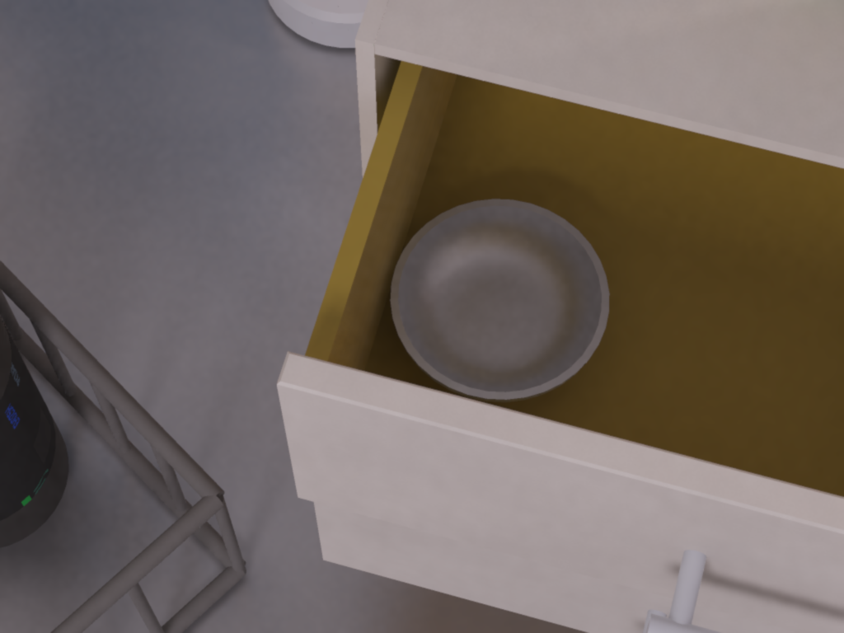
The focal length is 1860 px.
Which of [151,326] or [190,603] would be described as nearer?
[190,603]

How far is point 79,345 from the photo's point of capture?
2.915 feet

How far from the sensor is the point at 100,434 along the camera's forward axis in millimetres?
1001

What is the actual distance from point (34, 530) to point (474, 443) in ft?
1.480

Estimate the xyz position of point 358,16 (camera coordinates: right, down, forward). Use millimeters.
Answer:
(-37, -173, 1075)

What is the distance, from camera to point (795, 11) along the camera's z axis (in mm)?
645

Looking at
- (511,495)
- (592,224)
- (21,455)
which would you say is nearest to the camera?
(511,495)

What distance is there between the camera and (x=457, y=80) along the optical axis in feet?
2.566

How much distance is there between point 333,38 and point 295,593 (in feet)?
1.085

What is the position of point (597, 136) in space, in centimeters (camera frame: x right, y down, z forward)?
(7.3, -7.5, 77.2)

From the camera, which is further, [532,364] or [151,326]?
[151,326]

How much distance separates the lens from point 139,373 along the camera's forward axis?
1.023m

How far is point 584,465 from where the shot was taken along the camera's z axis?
590mm

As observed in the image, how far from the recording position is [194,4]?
1.117m

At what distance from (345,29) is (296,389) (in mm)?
519

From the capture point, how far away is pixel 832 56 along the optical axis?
0.638 meters

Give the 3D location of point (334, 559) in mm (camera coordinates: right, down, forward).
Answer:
(-39, 109, 831)

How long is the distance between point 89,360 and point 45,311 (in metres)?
0.034

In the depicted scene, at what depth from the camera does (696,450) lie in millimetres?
718

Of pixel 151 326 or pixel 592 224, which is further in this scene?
pixel 151 326

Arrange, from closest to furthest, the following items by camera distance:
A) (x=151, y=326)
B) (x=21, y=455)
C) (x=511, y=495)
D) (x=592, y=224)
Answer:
(x=511, y=495)
(x=592, y=224)
(x=21, y=455)
(x=151, y=326)

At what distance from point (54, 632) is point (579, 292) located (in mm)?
291

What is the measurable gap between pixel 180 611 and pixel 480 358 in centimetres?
30.7
